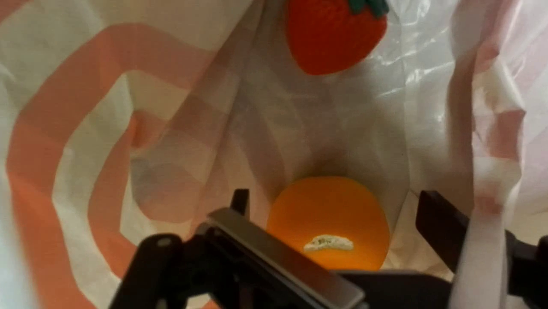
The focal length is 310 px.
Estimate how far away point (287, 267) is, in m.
0.085
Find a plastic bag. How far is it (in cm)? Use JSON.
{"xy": [166, 112], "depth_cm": 18.5}
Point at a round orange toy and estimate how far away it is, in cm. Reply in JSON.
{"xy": [326, 205], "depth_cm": 16.4}
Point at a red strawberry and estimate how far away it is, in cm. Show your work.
Location: (334, 34)
Endpoints: (287, 37), (382, 37)
Apparent size = 382 − 287 = 95 px
Real size ≈ 4.4 cm
Depth = focal length × real size ÷ apparent size = 310 × 4.4 ÷ 95 = 14.4 cm
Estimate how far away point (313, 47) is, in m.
0.148
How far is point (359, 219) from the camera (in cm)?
16.3
